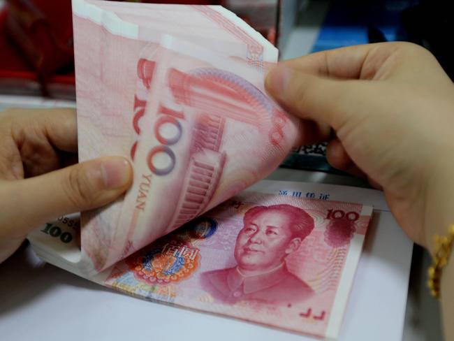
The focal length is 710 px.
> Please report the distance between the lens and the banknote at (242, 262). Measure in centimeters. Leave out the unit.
34.3
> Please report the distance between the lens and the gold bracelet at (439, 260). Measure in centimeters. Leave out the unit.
31.1
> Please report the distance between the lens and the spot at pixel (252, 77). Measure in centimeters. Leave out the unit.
35.1
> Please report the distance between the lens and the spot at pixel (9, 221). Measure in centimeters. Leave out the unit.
32.9
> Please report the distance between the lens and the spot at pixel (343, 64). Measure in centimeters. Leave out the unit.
37.5
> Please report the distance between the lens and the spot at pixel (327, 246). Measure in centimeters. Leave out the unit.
34.2
